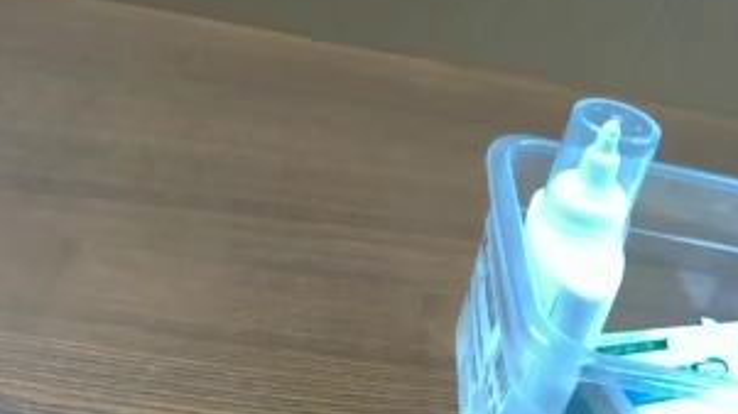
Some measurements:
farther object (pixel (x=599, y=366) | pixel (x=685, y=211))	Pixel (x=685, y=211)
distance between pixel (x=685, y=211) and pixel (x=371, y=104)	10 inches
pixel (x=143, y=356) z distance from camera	13 inches
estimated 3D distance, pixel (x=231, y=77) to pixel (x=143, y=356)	10 inches
